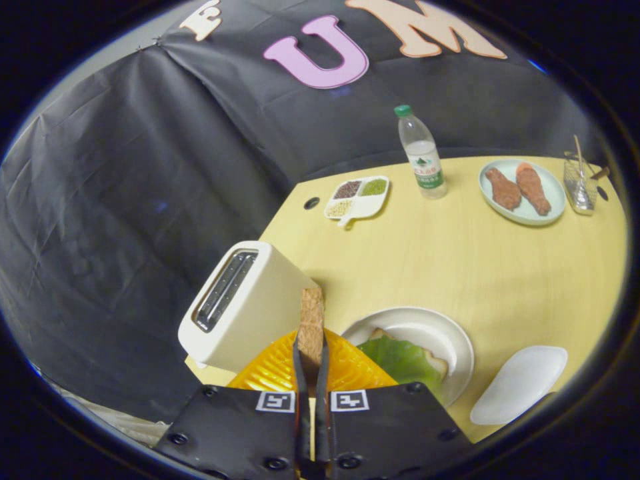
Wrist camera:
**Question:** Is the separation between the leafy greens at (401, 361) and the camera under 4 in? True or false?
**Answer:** False

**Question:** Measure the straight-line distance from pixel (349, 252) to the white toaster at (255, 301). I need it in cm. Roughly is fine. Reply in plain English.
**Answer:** As the crow flies, pixel (349, 252) to the white toaster at (255, 301) is 23 cm.

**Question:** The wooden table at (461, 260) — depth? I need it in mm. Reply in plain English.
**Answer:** The camera sees the wooden table at (461, 260) at a depth of 299 mm.

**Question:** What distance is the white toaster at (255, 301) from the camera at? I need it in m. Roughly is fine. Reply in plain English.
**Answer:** In camera coordinates, the white toaster at (255, 301) has a depth of 0.26 m.

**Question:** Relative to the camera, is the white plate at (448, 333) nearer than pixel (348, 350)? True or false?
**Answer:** False

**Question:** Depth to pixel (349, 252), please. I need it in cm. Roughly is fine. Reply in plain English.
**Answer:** The camera sees pixel (349, 252) at a depth of 44 cm.

